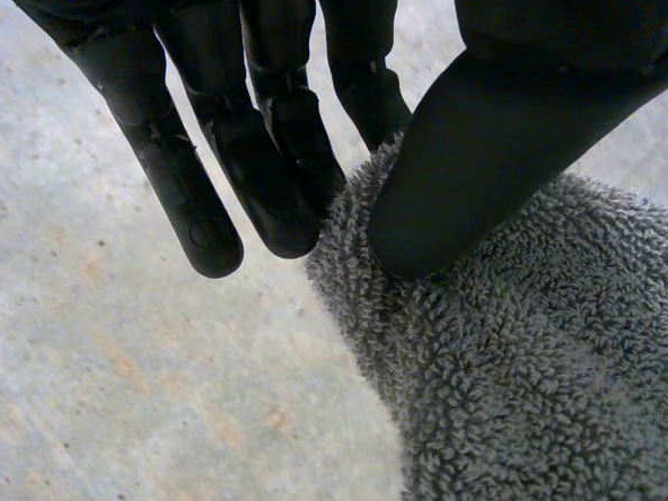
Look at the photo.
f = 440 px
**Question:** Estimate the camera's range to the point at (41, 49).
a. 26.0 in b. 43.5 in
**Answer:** a

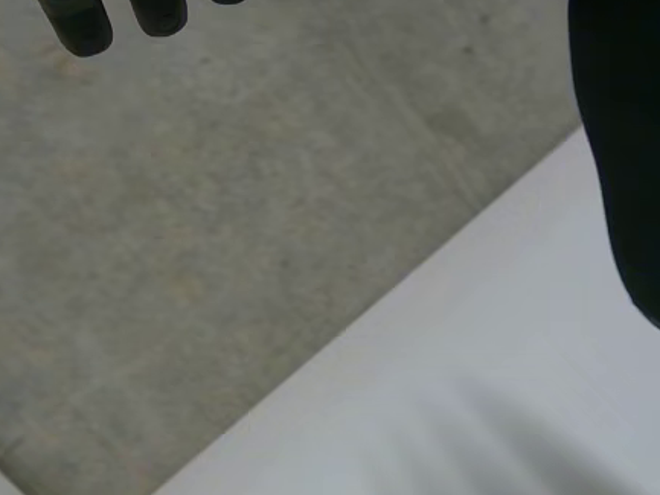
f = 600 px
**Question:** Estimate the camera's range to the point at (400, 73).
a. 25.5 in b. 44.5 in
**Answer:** a

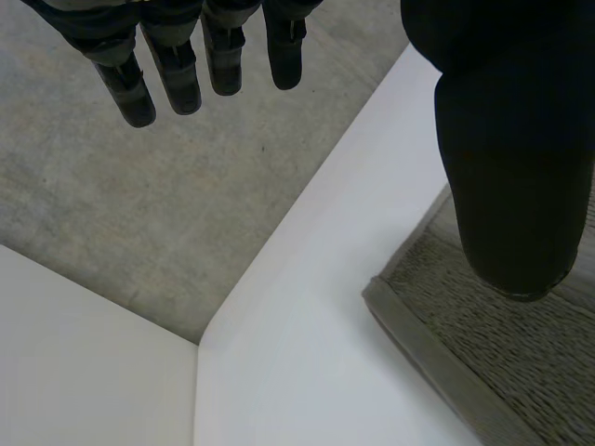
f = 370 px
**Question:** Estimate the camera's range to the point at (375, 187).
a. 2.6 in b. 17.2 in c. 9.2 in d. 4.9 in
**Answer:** b

